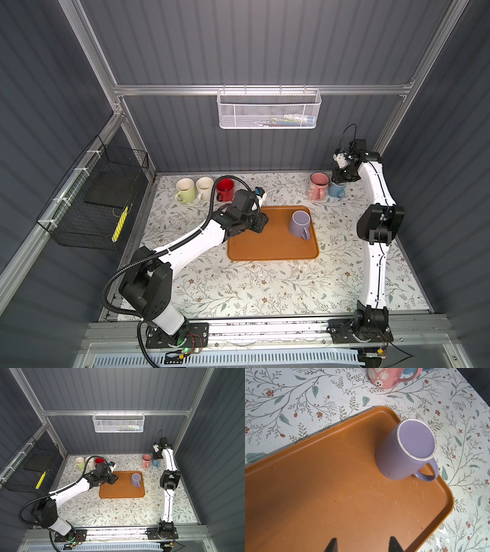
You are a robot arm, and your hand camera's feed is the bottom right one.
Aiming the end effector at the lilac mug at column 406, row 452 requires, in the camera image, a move up.
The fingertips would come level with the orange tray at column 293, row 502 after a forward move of 0.122 m.
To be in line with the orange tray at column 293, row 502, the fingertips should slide 0.114 m left.
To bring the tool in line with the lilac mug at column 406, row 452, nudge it right.
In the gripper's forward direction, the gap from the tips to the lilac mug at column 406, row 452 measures 0.135 m.
